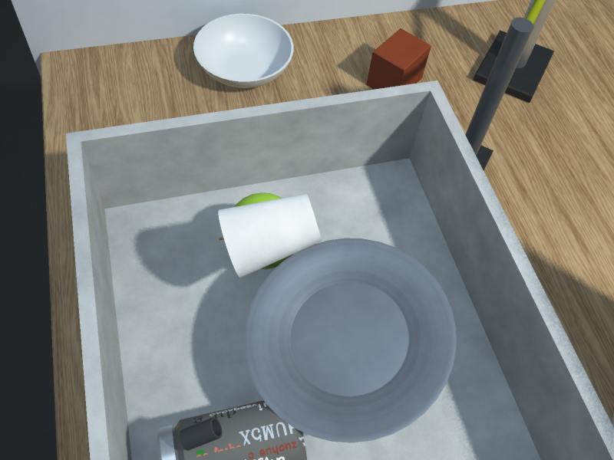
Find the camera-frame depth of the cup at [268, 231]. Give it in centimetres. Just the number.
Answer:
57.7
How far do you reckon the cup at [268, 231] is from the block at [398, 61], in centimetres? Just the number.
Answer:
35.2
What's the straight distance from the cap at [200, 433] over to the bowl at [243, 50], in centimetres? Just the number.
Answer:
55.9
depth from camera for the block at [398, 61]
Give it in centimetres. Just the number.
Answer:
80.9
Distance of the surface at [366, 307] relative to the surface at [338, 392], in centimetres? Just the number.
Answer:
8.2
